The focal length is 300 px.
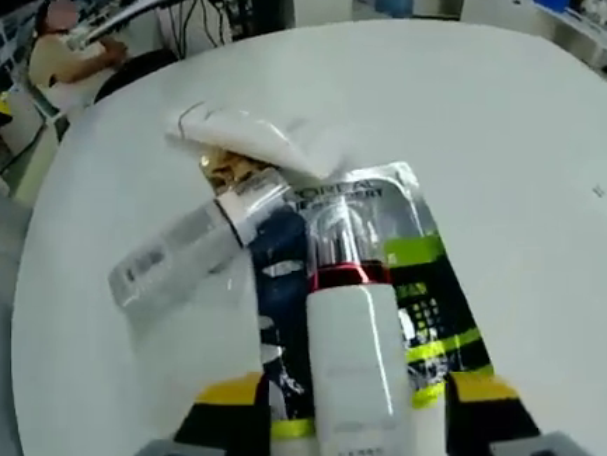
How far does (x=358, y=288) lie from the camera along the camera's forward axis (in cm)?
11.7

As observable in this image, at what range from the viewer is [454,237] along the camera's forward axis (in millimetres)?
171

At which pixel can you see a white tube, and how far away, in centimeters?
[248,136], 21.1 centimeters

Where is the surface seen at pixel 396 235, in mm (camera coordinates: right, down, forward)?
(56, 4, 173)

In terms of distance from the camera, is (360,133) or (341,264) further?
(360,133)

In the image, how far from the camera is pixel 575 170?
196 millimetres

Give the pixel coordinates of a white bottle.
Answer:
[356,403]

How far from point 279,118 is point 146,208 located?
142mm

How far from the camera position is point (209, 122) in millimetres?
224

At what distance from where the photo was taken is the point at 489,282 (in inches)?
5.89

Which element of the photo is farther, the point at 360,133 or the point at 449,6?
the point at 449,6

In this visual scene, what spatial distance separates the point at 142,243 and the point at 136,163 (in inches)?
4.15

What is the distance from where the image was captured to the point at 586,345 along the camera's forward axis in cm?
11.1

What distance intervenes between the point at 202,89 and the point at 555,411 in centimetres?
45.3

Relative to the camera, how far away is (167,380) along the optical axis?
141mm

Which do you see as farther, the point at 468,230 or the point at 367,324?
the point at 468,230

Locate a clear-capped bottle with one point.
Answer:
(182, 249)

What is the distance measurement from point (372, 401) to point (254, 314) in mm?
86

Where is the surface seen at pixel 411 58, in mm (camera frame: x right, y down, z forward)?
(134, -234, 331)

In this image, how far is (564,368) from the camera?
108mm
